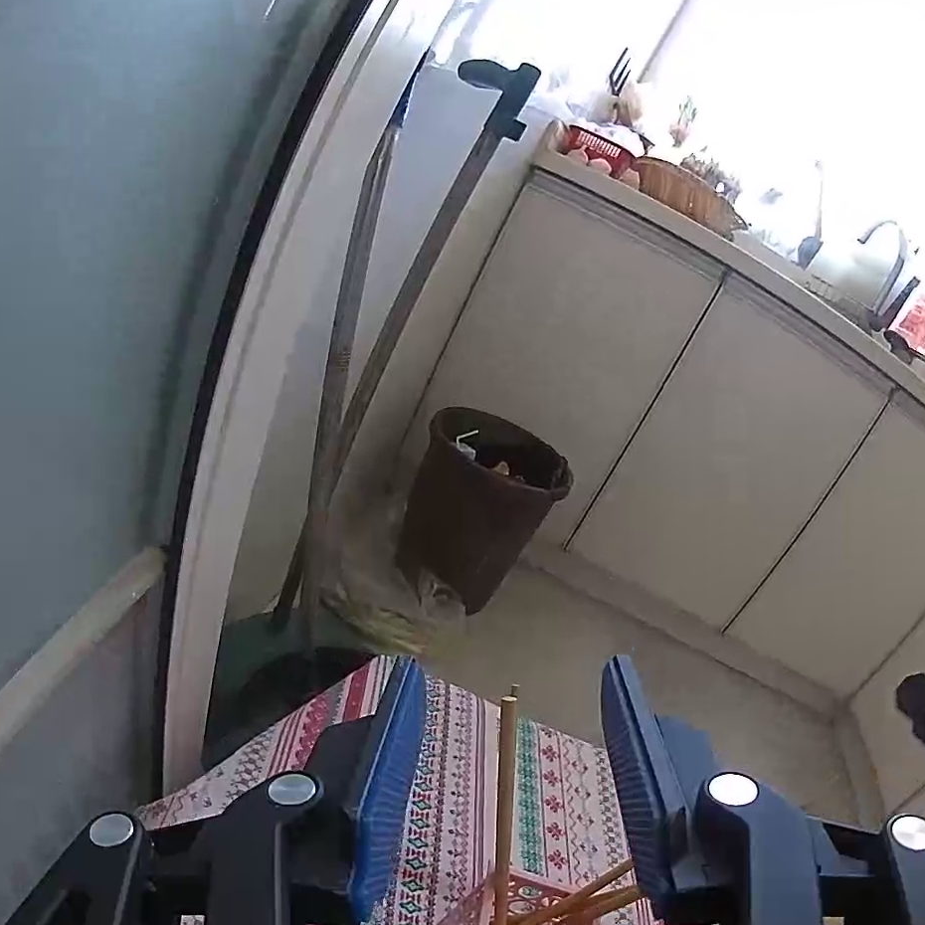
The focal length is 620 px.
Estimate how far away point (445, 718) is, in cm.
53.5
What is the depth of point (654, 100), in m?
1.378
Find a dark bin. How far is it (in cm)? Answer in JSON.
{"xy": [472, 518], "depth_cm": 97.7}
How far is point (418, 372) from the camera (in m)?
1.080
